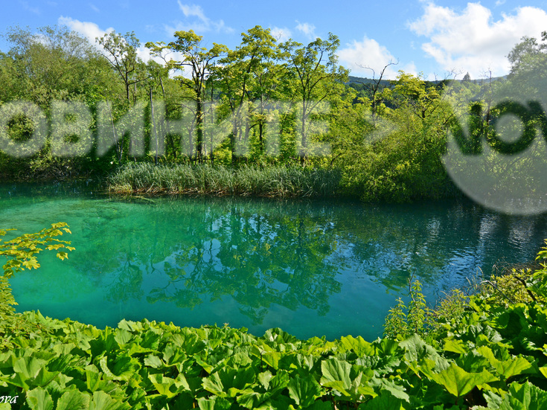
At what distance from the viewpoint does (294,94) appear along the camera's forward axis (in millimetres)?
20365

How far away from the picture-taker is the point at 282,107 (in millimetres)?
20777

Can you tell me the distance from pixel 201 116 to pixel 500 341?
19.5 metres

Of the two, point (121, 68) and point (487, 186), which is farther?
point (121, 68)

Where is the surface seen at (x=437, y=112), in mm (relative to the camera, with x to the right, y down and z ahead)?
(7390, -4165, 16397)

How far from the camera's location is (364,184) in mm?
14068

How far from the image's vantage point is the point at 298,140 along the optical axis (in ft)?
65.4

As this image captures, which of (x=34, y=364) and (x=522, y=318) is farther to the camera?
(x=522, y=318)

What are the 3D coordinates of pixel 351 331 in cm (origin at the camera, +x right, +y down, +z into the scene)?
(99, 160, 461)

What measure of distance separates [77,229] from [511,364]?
10230mm

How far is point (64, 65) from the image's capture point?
2134cm

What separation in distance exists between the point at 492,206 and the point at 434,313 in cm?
1144

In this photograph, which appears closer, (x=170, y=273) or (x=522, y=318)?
(x=522, y=318)

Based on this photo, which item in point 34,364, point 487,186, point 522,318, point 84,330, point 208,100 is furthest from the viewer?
point 208,100

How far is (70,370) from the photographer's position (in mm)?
1296

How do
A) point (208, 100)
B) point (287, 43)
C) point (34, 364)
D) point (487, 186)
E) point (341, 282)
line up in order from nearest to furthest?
1. point (34, 364)
2. point (341, 282)
3. point (487, 186)
4. point (287, 43)
5. point (208, 100)

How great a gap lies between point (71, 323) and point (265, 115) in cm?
1673

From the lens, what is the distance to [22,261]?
2.69 metres

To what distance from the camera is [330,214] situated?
12.0 m

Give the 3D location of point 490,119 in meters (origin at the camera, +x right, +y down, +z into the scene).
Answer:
(8.37, -3.30, 13.98)

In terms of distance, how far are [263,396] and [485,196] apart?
15884mm

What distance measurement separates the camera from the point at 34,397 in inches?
40.1

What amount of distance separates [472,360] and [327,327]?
367cm
